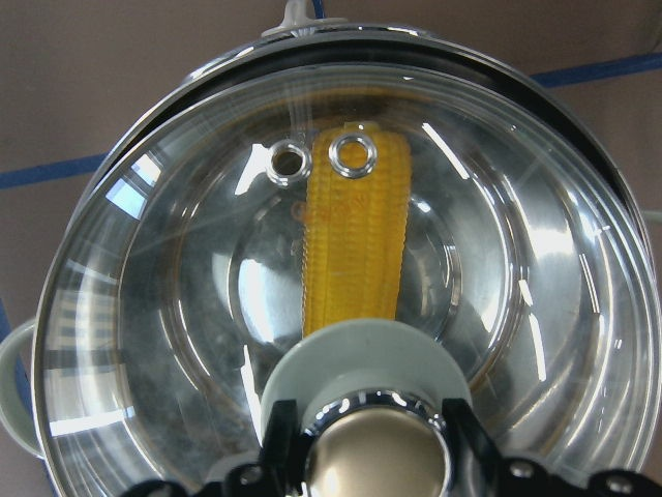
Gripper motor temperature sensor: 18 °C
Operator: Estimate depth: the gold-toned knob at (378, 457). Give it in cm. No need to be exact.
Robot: 14
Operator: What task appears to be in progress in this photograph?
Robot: The gripper appears to be placing a lid on a pot or lifting it off.
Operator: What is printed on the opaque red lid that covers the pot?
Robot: The lid is transparent, not opaque red.
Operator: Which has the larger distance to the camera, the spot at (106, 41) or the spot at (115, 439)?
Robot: spot at (106, 41)
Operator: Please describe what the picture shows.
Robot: A gripper is positioned at the knob of a transparent lid over a metal pot containing a yellow object resembling an ear of corn, on a brown surface marked with blue lines.
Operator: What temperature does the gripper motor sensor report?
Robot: 18 °C
